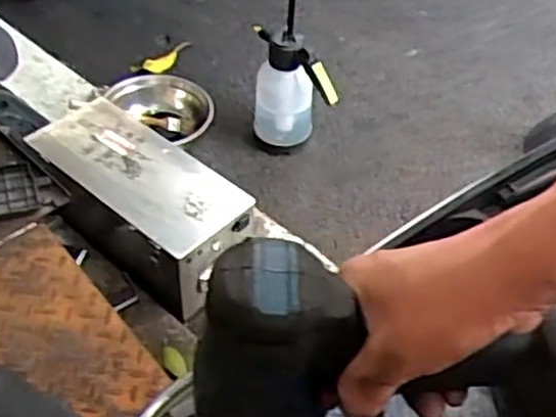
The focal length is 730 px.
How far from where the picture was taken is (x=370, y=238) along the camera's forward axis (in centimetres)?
146.1

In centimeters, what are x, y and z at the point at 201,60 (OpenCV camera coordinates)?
(-19.1, -37.1, 183.5)

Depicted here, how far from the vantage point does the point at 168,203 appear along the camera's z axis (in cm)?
124.1

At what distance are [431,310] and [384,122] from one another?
1.379 m

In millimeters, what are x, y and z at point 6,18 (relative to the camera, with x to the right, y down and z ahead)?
(-686, -480, 1870)

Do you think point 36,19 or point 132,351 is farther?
point 36,19

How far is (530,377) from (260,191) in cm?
116.6

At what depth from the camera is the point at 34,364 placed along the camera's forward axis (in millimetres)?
1082

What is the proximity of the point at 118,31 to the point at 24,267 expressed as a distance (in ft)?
3.016

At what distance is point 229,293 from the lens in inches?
12.81

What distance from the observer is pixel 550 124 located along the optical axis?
1.843 feet

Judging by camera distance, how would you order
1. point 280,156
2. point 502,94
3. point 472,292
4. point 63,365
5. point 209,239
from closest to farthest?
point 472,292 < point 63,365 < point 209,239 < point 280,156 < point 502,94

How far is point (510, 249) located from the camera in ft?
1.007

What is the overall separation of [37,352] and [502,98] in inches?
47.76

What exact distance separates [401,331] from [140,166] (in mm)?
1027

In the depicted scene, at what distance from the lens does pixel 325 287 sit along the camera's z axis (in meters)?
0.338

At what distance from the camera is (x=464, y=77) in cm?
178.8

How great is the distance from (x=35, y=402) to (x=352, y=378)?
2.622ft

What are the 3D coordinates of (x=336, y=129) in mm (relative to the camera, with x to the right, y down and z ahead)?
(132, -177, 1626)

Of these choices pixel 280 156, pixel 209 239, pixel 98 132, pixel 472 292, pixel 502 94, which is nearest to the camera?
pixel 472 292

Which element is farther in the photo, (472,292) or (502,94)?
(502,94)

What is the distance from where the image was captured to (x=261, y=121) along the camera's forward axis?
1550mm
